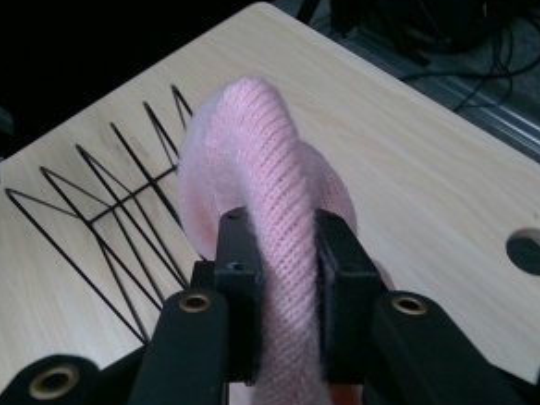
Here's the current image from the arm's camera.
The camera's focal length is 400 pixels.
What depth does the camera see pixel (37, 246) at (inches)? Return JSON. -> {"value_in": 18.7}
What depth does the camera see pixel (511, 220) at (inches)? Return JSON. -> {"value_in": 16.1}
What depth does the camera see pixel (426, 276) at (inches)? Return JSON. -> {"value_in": 15.4}
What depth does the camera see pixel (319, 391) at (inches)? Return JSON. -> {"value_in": 3.2}
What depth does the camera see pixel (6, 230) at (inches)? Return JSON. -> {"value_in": 19.6}
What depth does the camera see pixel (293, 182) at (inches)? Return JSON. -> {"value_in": 3.4}
